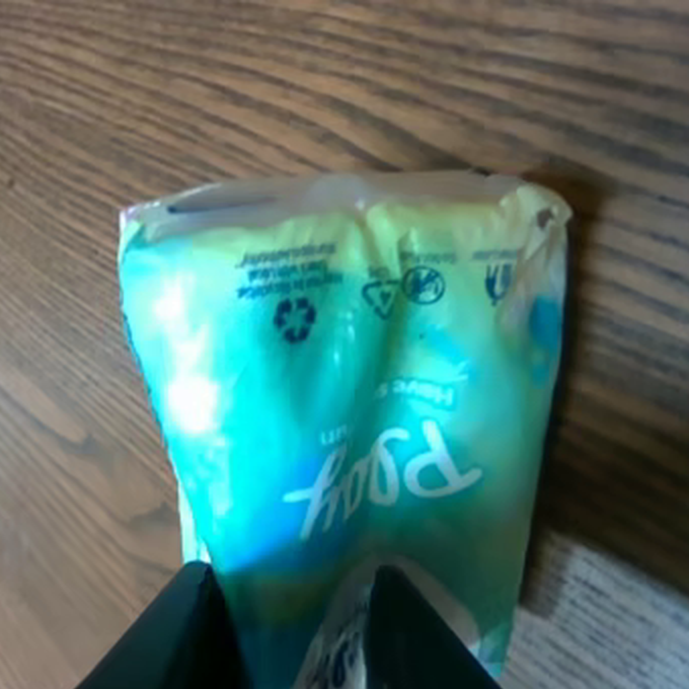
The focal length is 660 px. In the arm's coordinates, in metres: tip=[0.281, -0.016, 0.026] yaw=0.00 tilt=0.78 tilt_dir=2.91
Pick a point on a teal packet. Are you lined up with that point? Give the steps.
Teal packet: at (345, 296)
Where the gripper would land if lowered vertically: (285, 599)
Gap right in the picture ≈ 0.012 m
Gap up in the picture ≈ 0.046 m
Picture right, in the arm's axes = (cos(yaw), sin(yaw)) = (cos(0.00), sin(0.00)) = (1.000, 0.000)
Picture up, in the arm's axes = (-sin(yaw), cos(yaw)) = (0.000, 1.000)
Move = gap right × picture right + gap up × picture up = 0.012 × (1.000, 0.000) + 0.046 × (0.000, 1.000) = (0.012, 0.046) m
Target = tip + move = (0.281, -0.016) + (0.012, 0.046) = (0.293, 0.030) m
Length of the move = √(0.012² + 0.046²) = 0.048 m
Lined up (within 0.02 m)? 0.048 ≥ 0.02, so no
